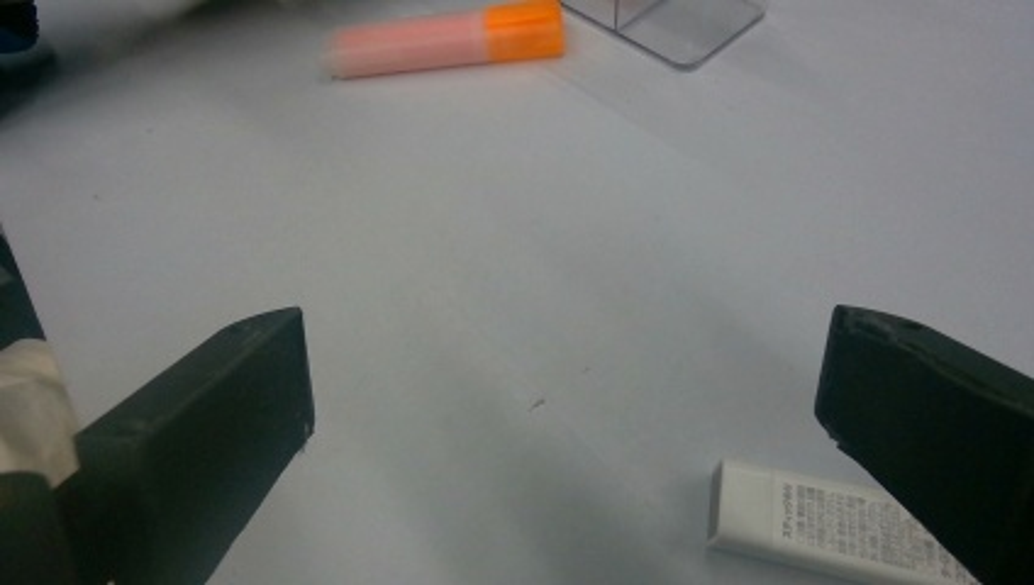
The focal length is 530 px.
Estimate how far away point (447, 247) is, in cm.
20.0
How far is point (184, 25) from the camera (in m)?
0.301
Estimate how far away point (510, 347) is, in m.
0.176
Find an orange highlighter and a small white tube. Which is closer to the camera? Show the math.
Orange highlighter: at (503, 32), depth ≈ 23.9 cm
Small white tube: at (835, 530), depth ≈ 12.0 cm
Depths: 12.0 < 23.9
Closer to the camera: small white tube
